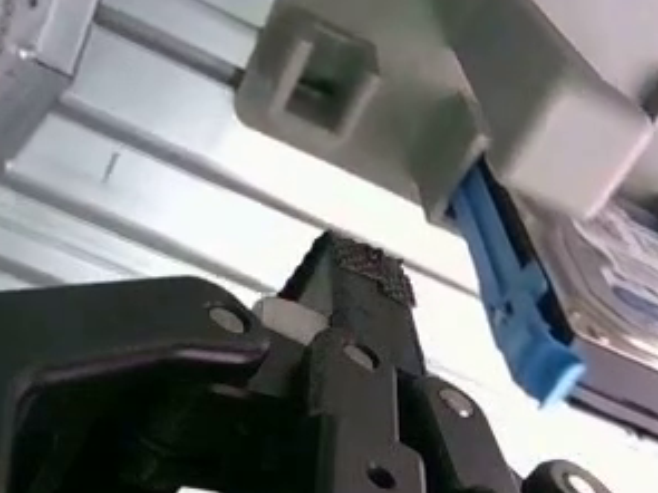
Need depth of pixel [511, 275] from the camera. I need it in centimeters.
26.0 cm.

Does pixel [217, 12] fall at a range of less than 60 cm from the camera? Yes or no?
Yes.

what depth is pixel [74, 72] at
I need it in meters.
0.342 m.

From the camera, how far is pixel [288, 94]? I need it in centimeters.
30.9 cm.

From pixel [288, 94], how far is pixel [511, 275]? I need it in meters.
0.102 m.

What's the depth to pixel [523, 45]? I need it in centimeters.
24.9 cm.

